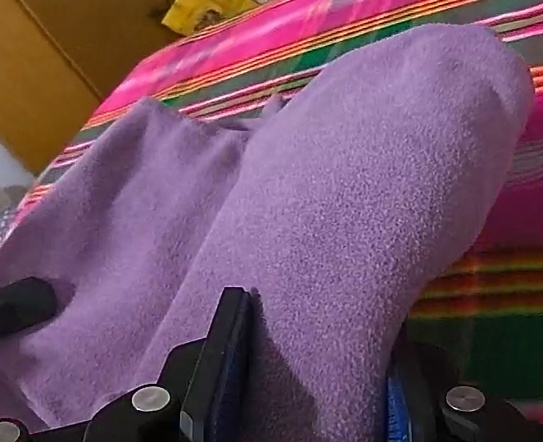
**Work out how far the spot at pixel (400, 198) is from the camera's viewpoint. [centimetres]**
11.1

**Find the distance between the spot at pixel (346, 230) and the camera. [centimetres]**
11.2

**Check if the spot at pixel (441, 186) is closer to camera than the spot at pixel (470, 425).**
No.

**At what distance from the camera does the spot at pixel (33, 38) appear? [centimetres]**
125.4

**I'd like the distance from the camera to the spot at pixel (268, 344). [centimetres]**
10.5

